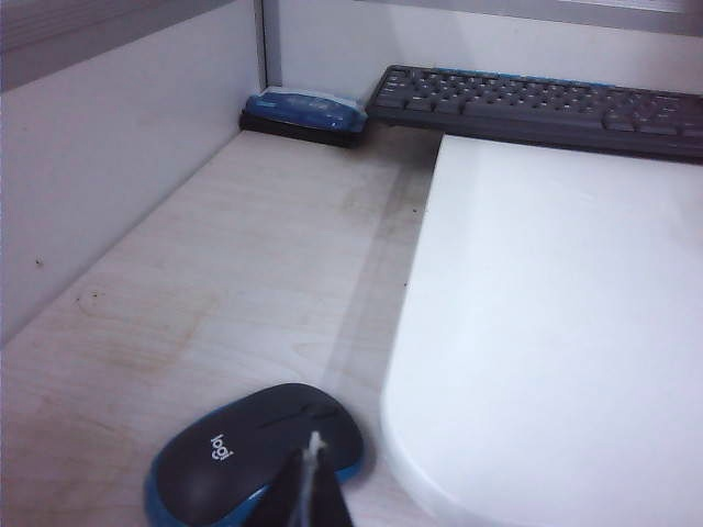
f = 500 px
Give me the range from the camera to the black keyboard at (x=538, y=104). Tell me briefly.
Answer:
0.434 meters or so.
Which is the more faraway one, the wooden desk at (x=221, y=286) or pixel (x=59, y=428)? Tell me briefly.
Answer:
The wooden desk at (x=221, y=286) is the more distant one.
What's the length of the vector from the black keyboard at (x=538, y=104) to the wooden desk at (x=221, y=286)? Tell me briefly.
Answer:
That's roughly 0.308 meters.
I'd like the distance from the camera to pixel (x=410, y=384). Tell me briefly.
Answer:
Roughly 0.209 meters from the viewpoint.
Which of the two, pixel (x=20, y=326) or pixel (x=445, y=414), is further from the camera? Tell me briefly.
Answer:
My answer is pixel (x=20, y=326).
